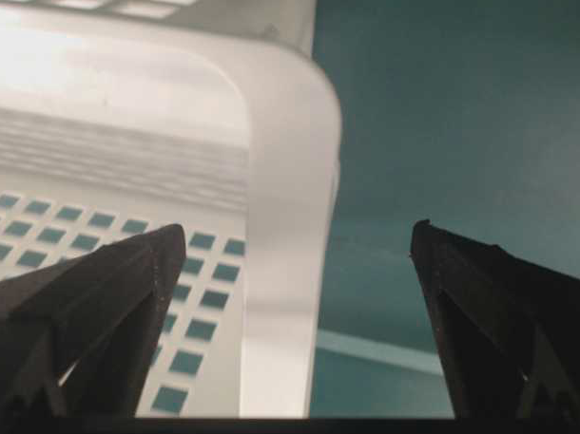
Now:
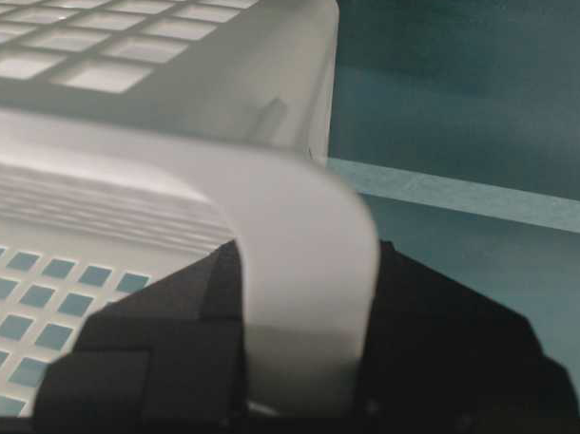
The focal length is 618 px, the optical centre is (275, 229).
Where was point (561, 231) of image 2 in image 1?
[427, 369]
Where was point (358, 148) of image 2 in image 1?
hidden
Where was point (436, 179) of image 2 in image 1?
[344, 336]
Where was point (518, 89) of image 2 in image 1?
[388, 290]
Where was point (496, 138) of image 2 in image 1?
[378, 315]
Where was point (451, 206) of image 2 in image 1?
[355, 352]
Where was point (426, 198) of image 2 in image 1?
[339, 346]
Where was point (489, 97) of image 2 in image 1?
[370, 293]
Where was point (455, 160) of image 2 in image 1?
[355, 326]
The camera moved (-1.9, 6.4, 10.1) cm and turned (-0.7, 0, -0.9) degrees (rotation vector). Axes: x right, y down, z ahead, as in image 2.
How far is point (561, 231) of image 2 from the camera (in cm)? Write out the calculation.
Match in image 1: (427, 369)
Lens distortion: small
Without the rotation = (427, 369) rotated by (0.7, 0, 0.9) degrees = (424, 363)
Shift in x = 424 − 561 = -137 px
Pixels from centre = 424 − 275 = 149 px
Depth = (focal length × move right − pixels from centre × move ahead) ÷ shift = (618 × (-1.9) − 149 × 10.1) ÷ (-137) = (-1174.2 − 1504.9) ÷ (-137) = -2679.1 ÷ (-137) = 19.6 cm
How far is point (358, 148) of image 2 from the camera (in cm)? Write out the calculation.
Match in image 1: hidden, so can't triangulate
Depth ≈ 19.4 cm
